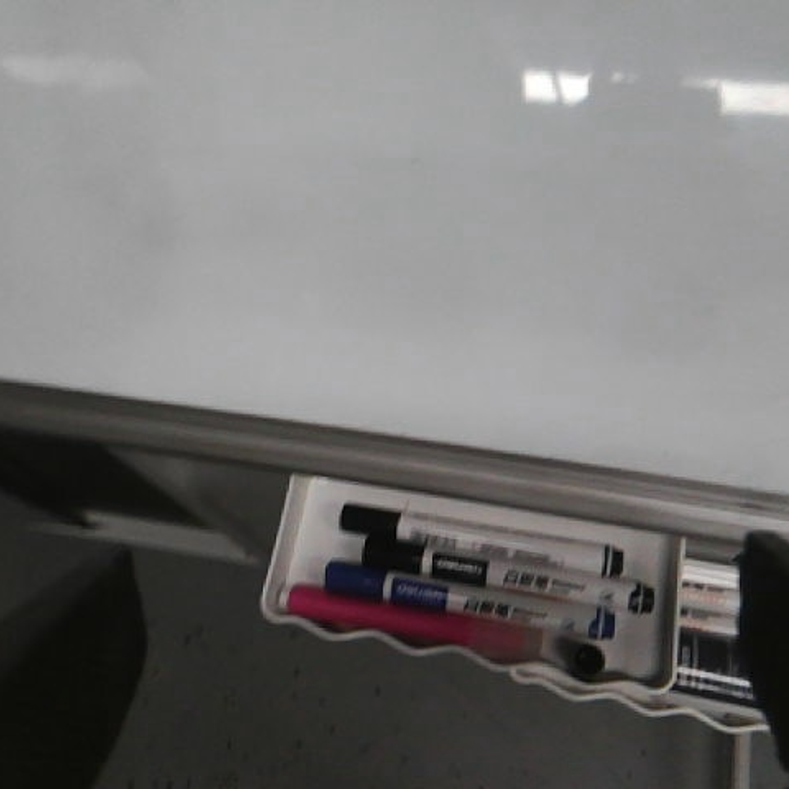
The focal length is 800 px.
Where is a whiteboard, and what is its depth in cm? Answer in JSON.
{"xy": [646, 237], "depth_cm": 21.8}
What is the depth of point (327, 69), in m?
0.218
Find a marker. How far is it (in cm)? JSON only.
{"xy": [442, 533], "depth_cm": 40.6}
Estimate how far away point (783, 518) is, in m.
0.242
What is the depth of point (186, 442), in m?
0.278
